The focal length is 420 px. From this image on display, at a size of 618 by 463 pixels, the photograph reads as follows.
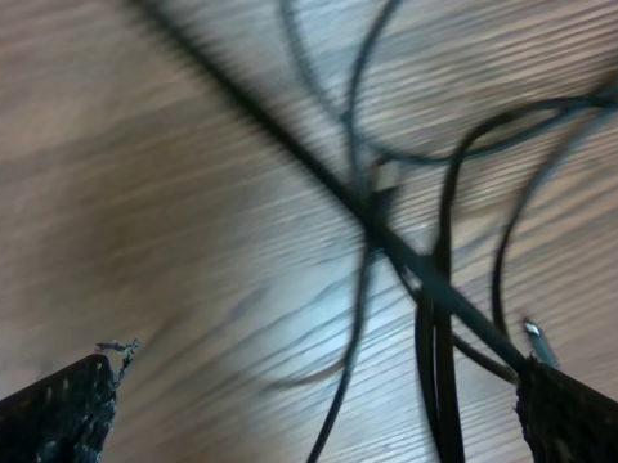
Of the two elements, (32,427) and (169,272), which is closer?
(32,427)

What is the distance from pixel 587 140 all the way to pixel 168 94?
0.638 feet

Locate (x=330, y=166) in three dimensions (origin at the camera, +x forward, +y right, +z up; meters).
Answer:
(0.188, 0.010, 0.029)

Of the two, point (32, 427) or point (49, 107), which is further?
point (49, 107)

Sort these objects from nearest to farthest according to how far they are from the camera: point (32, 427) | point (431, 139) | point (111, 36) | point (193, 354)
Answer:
1. point (32, 427)
2. point (111, 36)
3. point (431, 139)
4. point (193, 354)

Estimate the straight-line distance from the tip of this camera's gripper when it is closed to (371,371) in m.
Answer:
0.146

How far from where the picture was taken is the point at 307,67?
173 mm

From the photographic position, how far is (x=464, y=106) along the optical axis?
0.185m

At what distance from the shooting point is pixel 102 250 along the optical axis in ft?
0.626

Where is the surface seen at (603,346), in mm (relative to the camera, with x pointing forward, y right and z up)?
(244, 177, -69)

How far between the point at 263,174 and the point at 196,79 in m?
0.047

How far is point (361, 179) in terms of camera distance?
0.192m

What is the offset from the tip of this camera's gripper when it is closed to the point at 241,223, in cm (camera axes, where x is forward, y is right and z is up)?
(9.8, -3.3, 3.8)

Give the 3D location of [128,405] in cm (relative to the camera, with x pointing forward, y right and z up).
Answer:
(22.1, -9.5, -9.2)

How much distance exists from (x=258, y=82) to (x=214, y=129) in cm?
2.7

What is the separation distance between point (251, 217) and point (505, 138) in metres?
0.124

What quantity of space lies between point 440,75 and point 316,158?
0.065 metres

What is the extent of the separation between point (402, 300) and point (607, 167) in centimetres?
12.2

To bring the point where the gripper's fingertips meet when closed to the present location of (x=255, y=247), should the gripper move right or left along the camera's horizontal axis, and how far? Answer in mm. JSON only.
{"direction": "left", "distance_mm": 27}

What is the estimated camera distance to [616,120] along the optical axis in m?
0.195

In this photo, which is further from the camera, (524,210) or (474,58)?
(524,210)

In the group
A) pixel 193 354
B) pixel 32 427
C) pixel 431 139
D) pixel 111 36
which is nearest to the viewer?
pixel 32 427

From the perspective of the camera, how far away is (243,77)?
172 mm

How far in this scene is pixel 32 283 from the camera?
0.193m

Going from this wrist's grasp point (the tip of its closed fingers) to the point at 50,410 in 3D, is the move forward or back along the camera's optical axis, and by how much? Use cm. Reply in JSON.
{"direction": "back", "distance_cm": 2.1}

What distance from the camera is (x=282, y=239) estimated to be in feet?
0.650

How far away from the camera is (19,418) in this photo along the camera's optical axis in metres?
0.068
